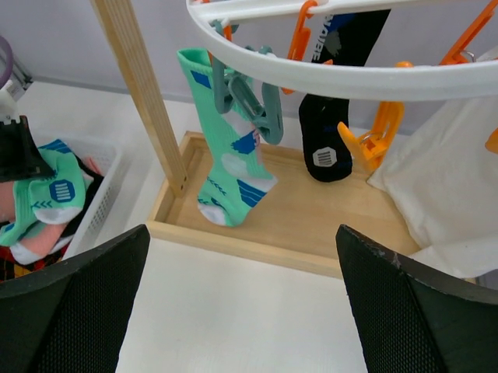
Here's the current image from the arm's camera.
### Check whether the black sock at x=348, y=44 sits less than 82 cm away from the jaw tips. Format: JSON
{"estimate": true}

